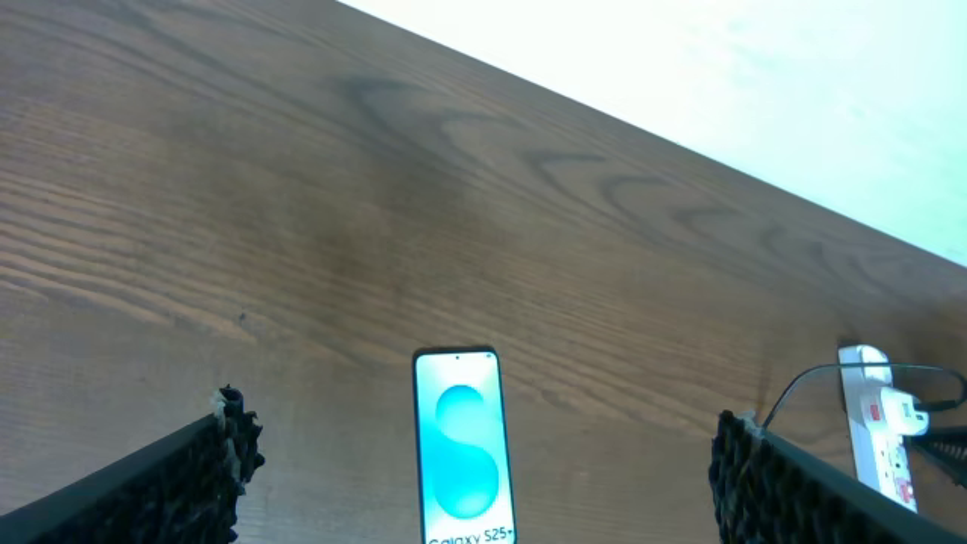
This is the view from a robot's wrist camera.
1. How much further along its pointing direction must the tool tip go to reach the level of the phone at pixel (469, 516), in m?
0.19
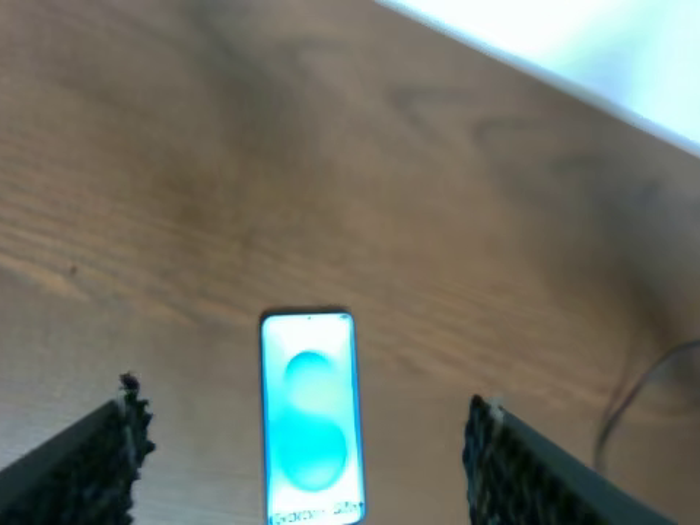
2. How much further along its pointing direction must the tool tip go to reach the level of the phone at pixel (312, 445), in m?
0.18
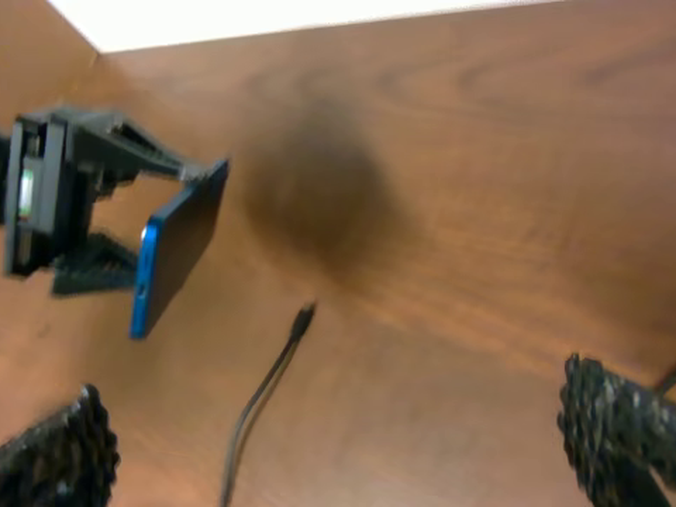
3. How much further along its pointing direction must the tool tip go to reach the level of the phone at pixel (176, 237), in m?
0.17
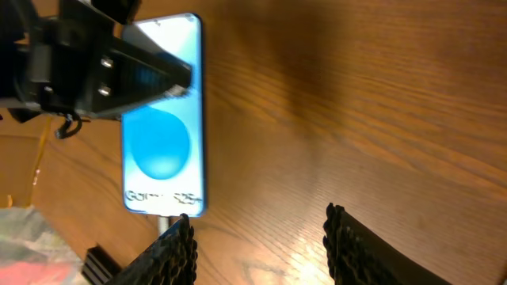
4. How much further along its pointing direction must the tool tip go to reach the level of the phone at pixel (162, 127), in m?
0.12
